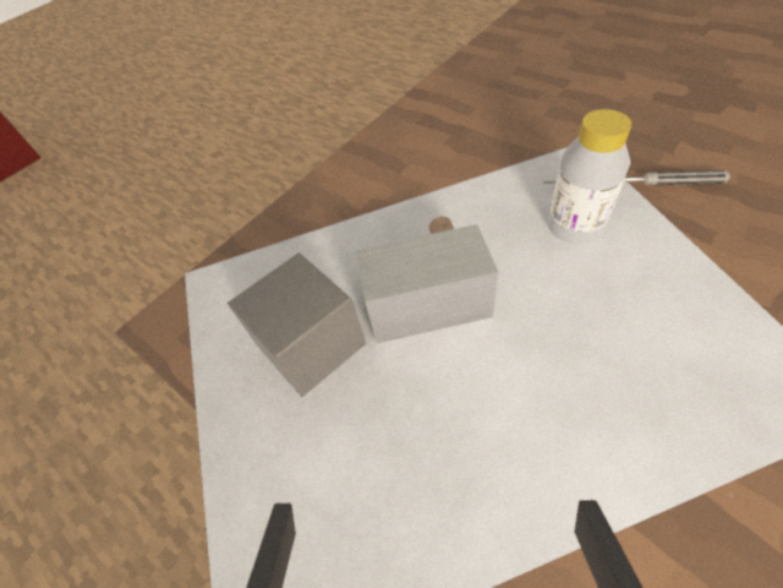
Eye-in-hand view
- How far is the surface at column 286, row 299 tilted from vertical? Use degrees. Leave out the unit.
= 90
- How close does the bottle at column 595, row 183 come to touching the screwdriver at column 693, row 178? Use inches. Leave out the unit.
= 0.9
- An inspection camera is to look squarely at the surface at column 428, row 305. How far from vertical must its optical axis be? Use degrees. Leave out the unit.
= 90
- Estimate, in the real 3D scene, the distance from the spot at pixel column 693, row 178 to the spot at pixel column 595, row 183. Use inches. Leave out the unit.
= 5.2
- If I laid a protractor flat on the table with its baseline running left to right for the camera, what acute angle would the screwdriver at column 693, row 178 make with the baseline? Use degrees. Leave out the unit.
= 5
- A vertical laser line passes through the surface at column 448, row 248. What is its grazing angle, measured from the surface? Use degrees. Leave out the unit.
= 90
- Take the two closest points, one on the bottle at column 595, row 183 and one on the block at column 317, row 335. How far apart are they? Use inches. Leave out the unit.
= 7.0
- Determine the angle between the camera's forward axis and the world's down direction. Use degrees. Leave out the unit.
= 37
